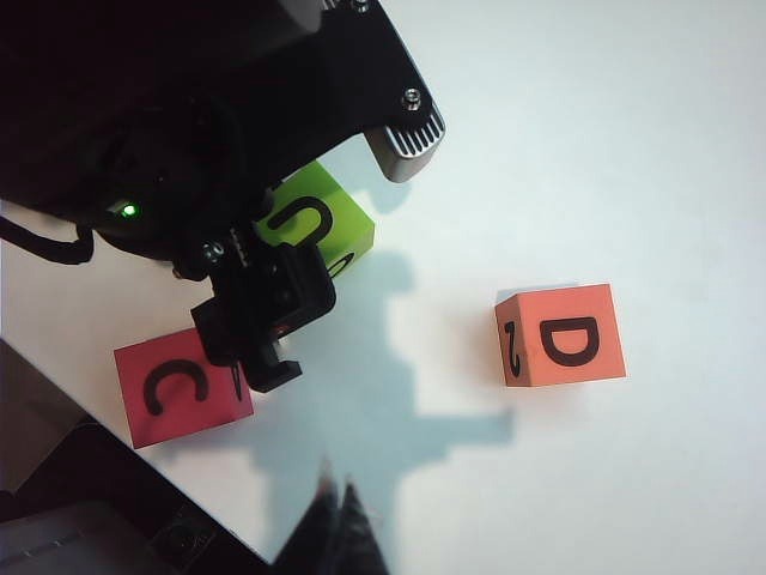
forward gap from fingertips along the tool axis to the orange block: 172 mm
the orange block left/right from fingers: right by 95 mm
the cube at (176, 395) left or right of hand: left
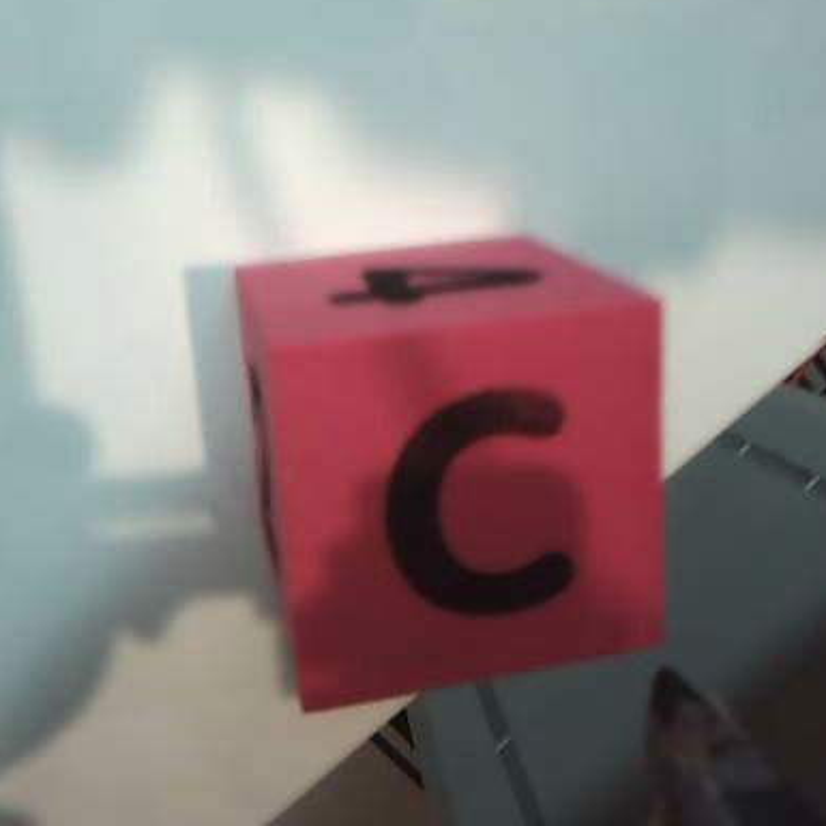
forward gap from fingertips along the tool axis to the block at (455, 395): 36 mm
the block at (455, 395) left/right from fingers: right by 21 mm
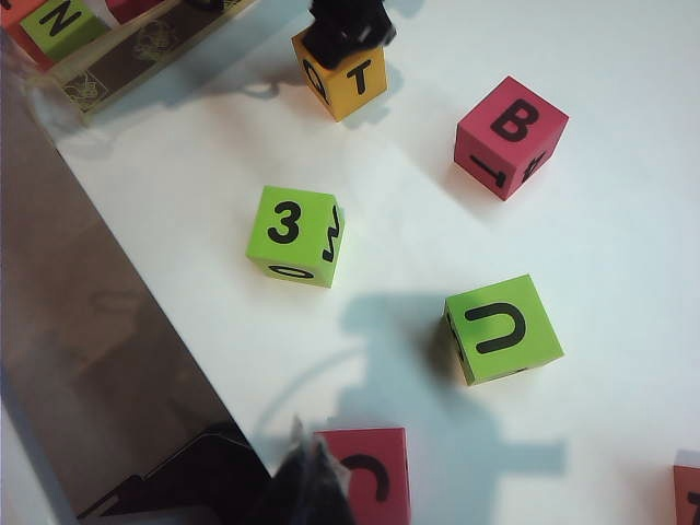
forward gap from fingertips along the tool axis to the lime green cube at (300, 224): 226 mm
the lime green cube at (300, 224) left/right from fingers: left by 32 mm
